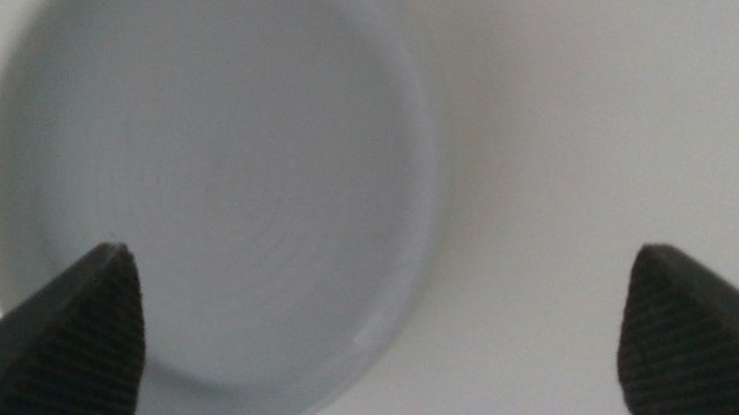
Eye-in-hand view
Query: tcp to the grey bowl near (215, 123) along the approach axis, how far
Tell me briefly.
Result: Around 183 millimeters forward.
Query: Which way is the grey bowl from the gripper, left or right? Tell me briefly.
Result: Easy: left.
